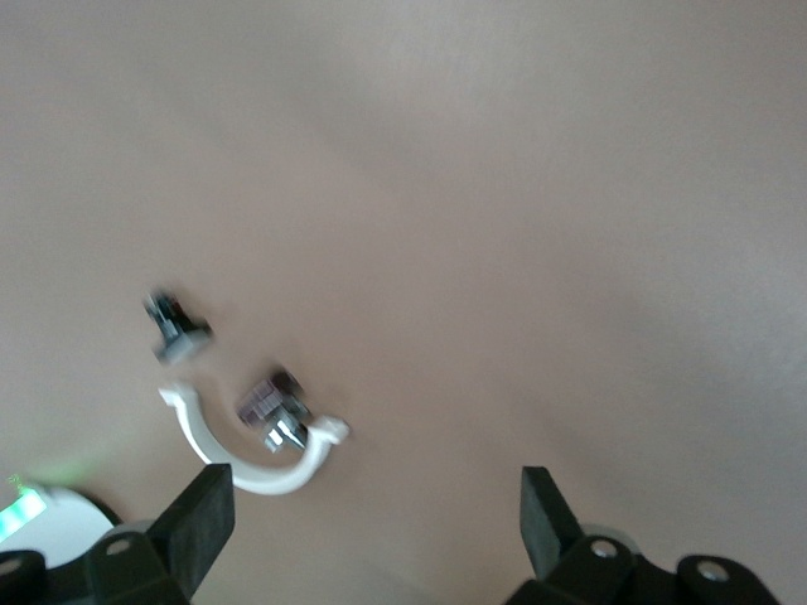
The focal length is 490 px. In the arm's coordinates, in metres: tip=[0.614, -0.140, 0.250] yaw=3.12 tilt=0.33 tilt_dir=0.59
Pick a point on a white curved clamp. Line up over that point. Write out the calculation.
White curved clamp: at (325, 431)
Where the gripper would land: (477, 302)
Error right in the image ≈ -0.136 m
Error up in the image ≈ -0.128 m
Image right, in the arm's axes = (cos(yaw), sin(yaw)) = (cos(3.12), sin(3.12)) = (-1.000, 0.022)
Image up, in the arm's axes = (-sin(yaw), cos(yaw)) = (-0.022, -1.000)
Move = error right · image right + error up · image up = -0.136 · (-1.000, 0.022) + (-0.128) · (-0.022, -1.000) = (0.139, 0.125) m
New position = tip + move = (0.614, -0.140) + (0.139, 0.125) = (0.753, -0.015) m
Length of the move = √(0.139² + 0.125²) = 0.187 m
Lined up already (within 0.02 m)? 0.187 ≥ 0.02, so no
